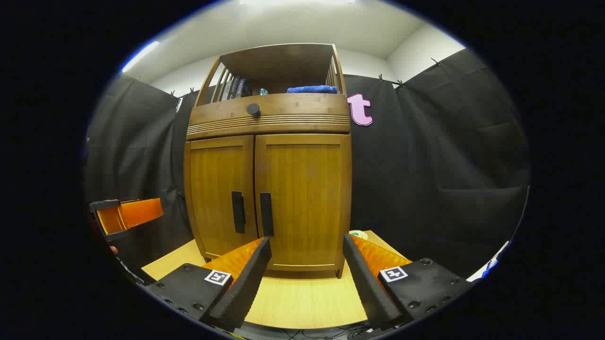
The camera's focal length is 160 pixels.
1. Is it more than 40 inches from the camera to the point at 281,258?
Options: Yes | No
No
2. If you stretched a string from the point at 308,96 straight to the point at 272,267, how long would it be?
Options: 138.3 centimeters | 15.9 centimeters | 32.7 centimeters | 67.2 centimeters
67.2 centimeters
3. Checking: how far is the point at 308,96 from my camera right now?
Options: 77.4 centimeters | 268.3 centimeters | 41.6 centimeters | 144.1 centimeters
41.6 centimeters
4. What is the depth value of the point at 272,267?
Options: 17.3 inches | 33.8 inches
17.3 inches
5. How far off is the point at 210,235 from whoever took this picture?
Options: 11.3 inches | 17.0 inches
17.0 inches
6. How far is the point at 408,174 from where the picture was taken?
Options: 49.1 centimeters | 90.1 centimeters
90.1 centimeters
